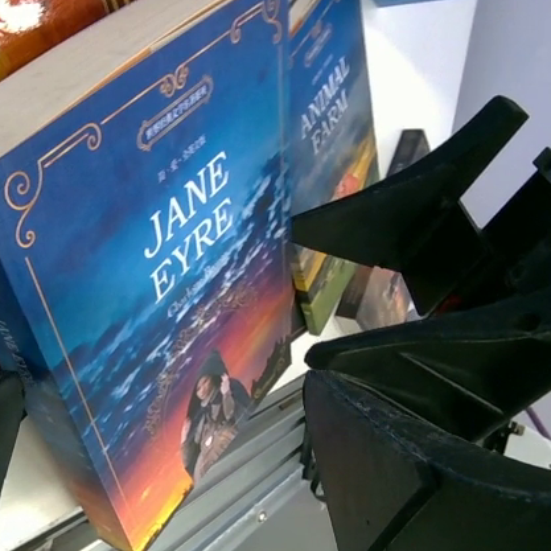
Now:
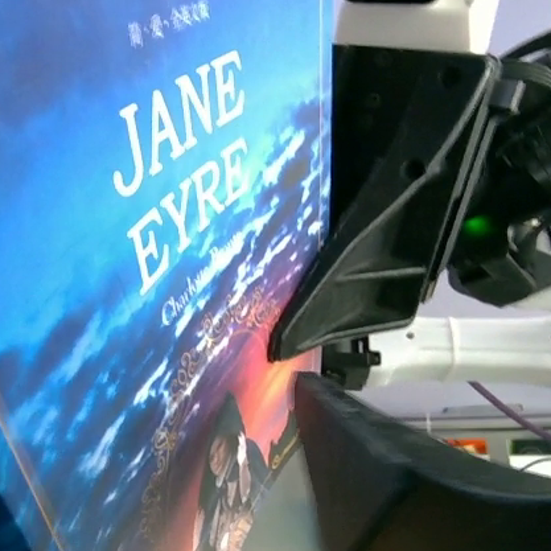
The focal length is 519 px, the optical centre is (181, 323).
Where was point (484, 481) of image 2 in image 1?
on the gripper
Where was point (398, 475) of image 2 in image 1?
on the gripper
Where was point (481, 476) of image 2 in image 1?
on the gripper
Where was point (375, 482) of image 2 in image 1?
on the gripper
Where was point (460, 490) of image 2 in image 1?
on the gripper
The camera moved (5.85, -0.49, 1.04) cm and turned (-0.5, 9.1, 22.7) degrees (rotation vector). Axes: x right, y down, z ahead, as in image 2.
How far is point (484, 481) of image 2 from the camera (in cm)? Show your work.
Same point in image 1: it moves with the camera, so can't triangulate
Estimated depth ≈ 6.8 cm
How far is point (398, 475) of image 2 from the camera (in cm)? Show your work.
Same point in image 1: it moves with the camera, so can't triangulate
Estimated depth ≈ 7.7 cm
